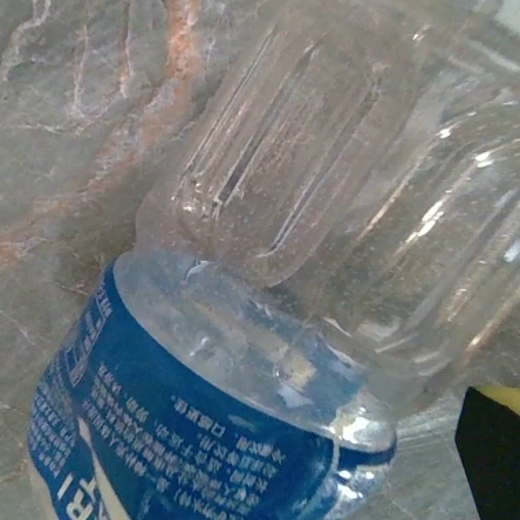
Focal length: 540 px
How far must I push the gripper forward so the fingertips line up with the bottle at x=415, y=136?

0.056m

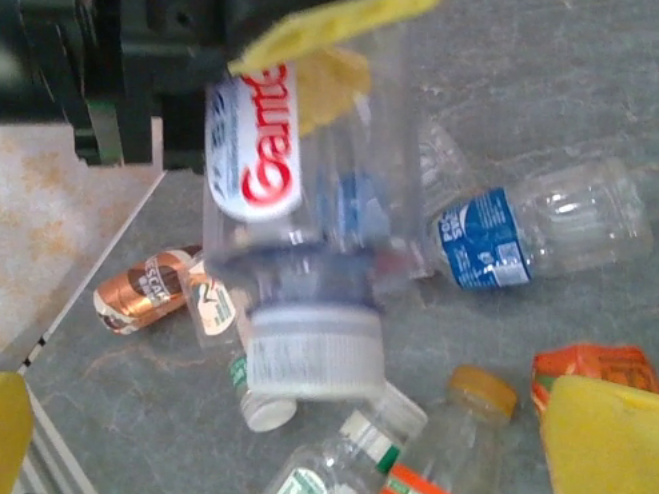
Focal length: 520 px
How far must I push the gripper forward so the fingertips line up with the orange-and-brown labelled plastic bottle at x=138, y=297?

0.338m

